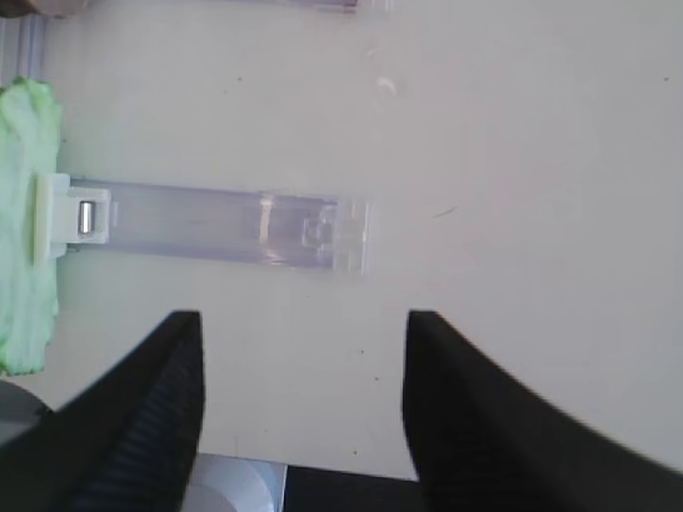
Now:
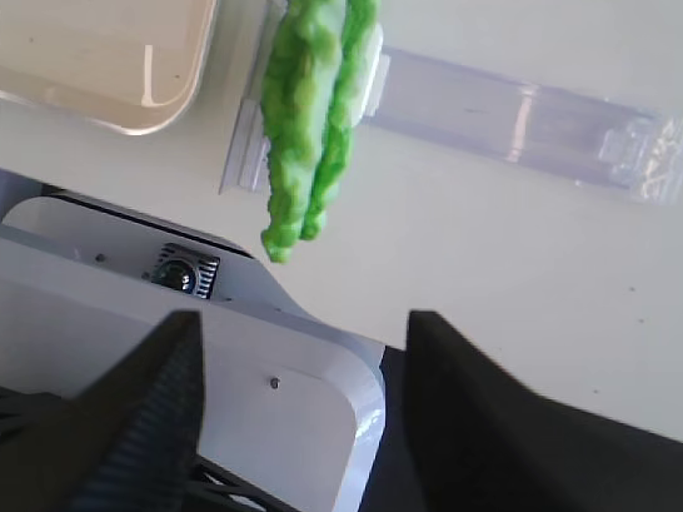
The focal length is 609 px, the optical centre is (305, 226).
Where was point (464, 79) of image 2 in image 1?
[178, 198]
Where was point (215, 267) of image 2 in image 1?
hidden
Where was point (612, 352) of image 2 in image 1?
[357, 412]
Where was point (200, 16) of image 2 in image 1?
out of view
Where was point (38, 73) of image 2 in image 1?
out of view
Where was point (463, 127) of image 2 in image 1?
[186, 238]
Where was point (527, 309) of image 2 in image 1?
[277, 389]
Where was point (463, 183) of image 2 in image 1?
[198, 286]
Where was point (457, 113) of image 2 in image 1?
[178, 227]
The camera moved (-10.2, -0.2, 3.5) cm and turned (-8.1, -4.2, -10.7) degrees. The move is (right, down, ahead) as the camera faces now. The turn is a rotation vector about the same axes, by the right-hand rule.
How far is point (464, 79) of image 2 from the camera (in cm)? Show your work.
Same point in image 1: (178, 198)
Lens distortion: small
With the camera's turn undone = (178, 198) rotated by (8.1, 4.2, 10.7) degrees = (237, 93)
Shift in x = 237 - 464 = -227 px
Pixels from centre = 237 - 305 = -68 px
Depth = (focal length * move right - pixels from centre * move ahead) / shift = (609 * (-10.2) - (-68) * 3.5) / (-227) = (-6211.8 - (-238)) / (-227) = -5973.8 / (-227) = 26.3 cm
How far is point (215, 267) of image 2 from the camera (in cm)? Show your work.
Same point in image 1: hidden, so can't triangulate
Depth by eye ~ 74.3 cm
